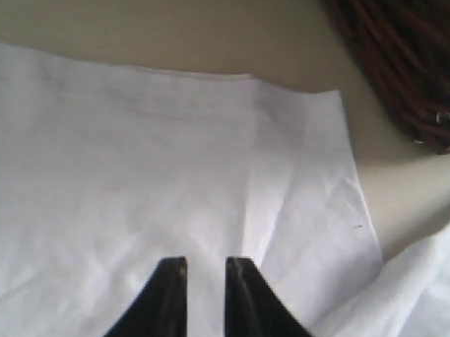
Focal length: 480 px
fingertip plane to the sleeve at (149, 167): 101 millimetres
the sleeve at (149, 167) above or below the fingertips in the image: above
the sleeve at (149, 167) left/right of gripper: left
